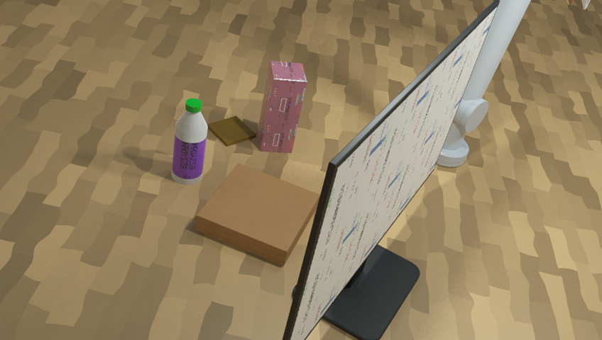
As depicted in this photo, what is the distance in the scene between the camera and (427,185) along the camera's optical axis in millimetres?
1455

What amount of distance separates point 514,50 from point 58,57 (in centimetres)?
134.9

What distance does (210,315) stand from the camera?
1079mm

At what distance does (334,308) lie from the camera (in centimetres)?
112.4

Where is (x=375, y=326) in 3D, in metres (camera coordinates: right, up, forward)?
(0.125, -0.263, 1.109)

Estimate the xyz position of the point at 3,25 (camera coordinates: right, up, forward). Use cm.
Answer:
(-74.1, 36.0, 165.5)

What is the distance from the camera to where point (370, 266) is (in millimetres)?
1217

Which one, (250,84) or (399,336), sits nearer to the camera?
(399,336)

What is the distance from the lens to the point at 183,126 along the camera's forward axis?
1239mm

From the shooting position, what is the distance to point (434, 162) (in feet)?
4.325

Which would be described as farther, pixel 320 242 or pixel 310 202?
pixel 310 202

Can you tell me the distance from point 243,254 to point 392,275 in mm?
275

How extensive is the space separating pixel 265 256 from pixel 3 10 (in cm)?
103.9

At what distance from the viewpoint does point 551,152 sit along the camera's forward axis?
5.427ft

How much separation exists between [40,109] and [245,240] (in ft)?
1.879

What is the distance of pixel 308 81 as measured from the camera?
1.713 m

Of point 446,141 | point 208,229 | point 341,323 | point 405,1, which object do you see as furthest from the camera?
point 405,1
